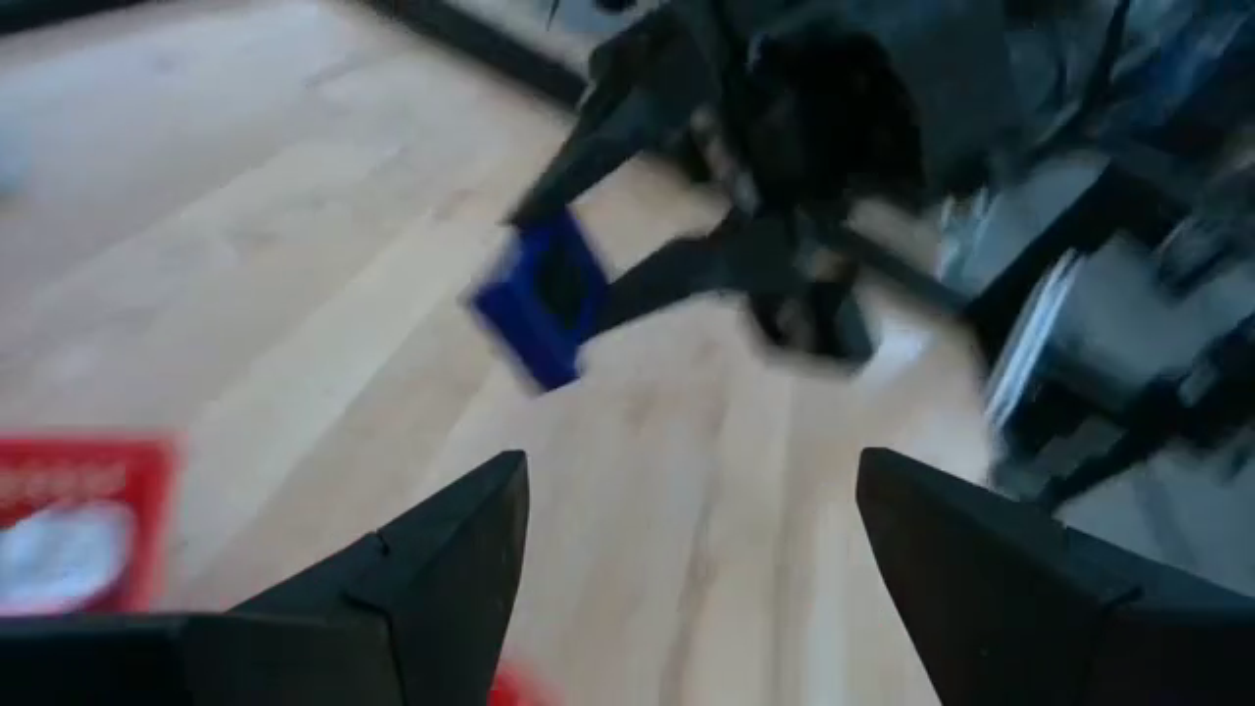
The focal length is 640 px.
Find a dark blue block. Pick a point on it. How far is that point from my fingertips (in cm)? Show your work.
Where the fingertips would meet: pixel (691, 471), depth ≈ 11.0 cm
Dark blue block: pixel (538, 301), depth ≈ 18.1 cm
Forward = object depth - fingertip depth = 18.1 - 11.0 = 7.1 cm
Right of the fingertips ≈ -3.7 cm
Down from the fingertips ≈ -3.6 cm
Straight-line distance = √(forward² + right² + down²) = √(7.1² + (-3.7)² + (-3.6)²) = 8.8 cm
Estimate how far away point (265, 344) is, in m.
0.309
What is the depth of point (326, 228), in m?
0.375
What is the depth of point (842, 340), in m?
0.234
